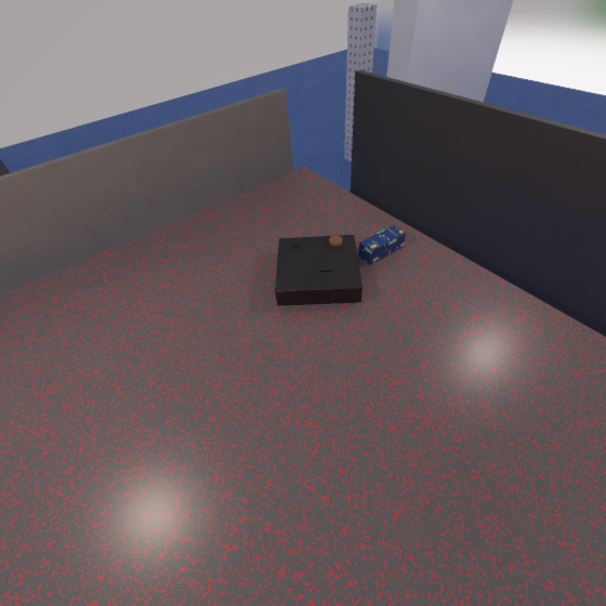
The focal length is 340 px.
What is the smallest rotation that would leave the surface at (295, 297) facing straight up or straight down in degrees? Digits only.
90
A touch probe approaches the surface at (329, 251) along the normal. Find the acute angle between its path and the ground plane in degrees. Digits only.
89
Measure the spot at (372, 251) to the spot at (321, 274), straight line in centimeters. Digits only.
13.3
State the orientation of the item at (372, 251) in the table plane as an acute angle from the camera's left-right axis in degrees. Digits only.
34
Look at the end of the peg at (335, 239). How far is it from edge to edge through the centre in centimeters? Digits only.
2.9
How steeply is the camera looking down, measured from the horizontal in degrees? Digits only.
48
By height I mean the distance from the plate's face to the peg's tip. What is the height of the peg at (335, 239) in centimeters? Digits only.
0.7
